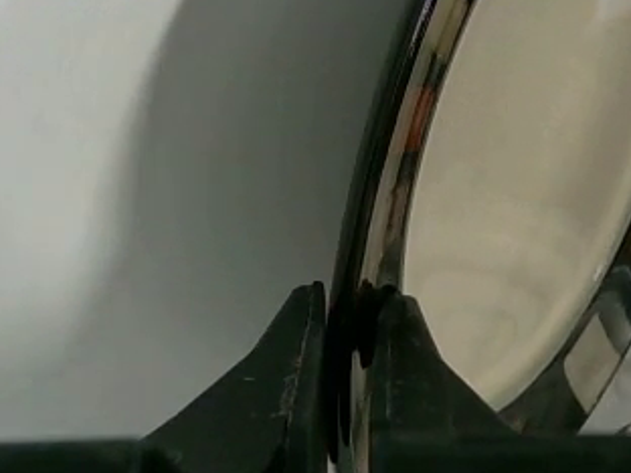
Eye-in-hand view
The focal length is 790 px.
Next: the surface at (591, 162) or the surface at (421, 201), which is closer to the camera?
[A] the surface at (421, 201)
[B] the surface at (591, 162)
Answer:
[A]
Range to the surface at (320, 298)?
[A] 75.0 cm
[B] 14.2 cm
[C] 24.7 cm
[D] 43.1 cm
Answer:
[B]
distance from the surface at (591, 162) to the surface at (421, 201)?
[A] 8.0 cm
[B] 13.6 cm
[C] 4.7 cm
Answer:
[A]
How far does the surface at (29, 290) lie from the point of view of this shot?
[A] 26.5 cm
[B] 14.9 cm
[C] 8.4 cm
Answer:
[B]
